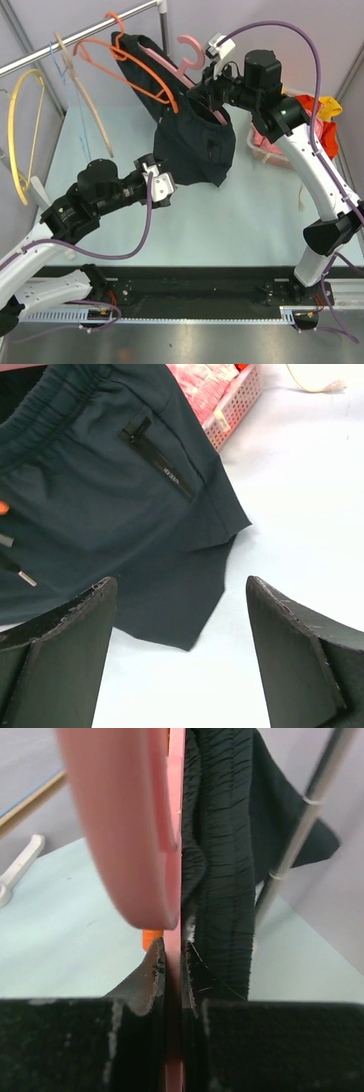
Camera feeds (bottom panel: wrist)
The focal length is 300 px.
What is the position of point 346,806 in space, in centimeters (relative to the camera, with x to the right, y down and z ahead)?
(25.0, -15.8, 45.3)

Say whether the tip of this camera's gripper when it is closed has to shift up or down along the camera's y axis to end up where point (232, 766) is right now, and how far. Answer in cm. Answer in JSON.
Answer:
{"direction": "up", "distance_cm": 9.3}

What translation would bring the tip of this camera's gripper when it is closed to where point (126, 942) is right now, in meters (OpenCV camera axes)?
(-0.113, 0.050, 0.469)

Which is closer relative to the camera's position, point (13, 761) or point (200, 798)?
point (200, 798)

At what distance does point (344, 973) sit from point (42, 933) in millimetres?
630

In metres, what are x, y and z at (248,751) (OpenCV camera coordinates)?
(0.035, -0.083, 0.155)

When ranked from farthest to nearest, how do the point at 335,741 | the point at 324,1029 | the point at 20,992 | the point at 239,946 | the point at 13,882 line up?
the point at 13,882
the point at 20,992
the point at 335,741
the point at 239,946
the point at 324,1029

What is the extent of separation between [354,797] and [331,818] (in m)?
0.05

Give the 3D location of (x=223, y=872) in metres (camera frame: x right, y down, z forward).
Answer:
(0.021, -0.019, 0.152)

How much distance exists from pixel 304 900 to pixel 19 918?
0.62 metres

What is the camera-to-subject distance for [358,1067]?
3.0cm

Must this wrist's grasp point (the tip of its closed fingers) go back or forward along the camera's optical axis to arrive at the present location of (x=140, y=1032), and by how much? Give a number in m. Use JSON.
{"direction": "back", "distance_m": 0.103}

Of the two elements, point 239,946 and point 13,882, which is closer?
point 239,946

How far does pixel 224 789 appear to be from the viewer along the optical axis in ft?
0.51

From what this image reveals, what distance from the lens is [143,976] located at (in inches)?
3.79

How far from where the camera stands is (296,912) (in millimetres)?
674

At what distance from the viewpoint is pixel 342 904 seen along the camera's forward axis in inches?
21.80

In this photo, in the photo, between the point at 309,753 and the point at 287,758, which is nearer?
the point at 309,753

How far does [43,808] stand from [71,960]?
375 mm

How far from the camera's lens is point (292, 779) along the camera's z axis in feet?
1.67

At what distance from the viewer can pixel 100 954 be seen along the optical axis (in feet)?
1.98

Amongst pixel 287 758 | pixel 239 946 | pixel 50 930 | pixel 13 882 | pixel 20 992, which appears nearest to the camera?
pixel 239 946

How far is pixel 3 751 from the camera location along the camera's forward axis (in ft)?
1.84

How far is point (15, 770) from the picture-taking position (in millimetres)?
600

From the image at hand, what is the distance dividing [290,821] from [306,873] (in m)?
0.30

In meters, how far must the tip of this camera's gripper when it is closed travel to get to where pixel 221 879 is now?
0.04

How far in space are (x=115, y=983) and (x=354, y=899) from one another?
18.28 inches
